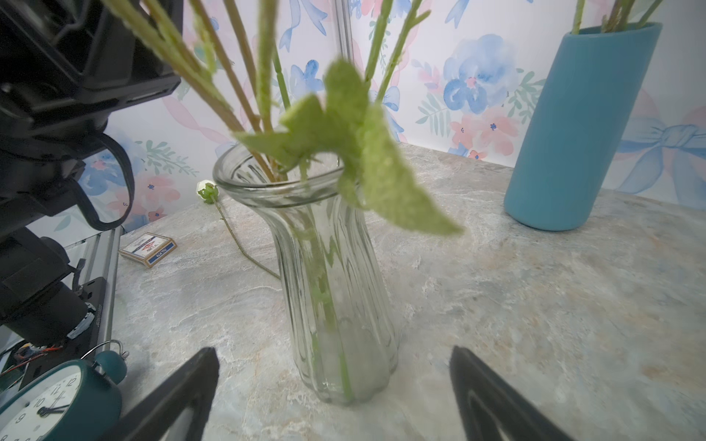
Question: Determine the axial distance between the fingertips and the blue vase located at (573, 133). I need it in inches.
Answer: About 8.9 inches.

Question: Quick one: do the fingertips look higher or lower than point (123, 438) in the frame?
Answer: Higher.

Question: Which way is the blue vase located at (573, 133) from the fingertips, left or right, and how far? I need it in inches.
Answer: 10.8 inches right.

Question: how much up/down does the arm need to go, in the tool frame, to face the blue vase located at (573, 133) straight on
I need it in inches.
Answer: 1.7 inches up.

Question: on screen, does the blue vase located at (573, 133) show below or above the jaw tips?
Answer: Above.

